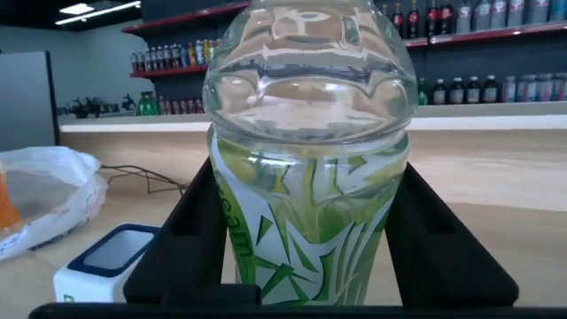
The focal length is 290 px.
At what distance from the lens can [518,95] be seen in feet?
4.587

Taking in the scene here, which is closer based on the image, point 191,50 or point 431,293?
point 431,293

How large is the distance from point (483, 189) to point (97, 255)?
1.854ft

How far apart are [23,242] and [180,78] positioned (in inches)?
79.50

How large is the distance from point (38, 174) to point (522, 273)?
2.832 feet

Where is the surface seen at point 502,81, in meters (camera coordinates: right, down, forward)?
(1.181, -0.405, 1.545)

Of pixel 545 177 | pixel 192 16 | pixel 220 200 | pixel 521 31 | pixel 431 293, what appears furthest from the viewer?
pixel 192 16

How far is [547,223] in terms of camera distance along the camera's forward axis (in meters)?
0.420

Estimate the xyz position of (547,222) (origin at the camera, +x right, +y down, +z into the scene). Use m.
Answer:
(0.388, 0.094, 0.422)

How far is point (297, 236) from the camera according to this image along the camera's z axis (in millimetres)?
86

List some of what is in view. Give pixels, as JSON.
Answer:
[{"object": "bottle", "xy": [309, 133]}]

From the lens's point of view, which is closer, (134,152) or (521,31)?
(134,152)

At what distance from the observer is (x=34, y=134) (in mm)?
797

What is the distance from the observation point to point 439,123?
16.17 inches

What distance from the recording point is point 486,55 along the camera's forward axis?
155.0 centimetres

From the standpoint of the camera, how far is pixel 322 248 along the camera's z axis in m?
0.088

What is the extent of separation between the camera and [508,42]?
58.84 inches

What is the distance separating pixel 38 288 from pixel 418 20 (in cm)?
185.2
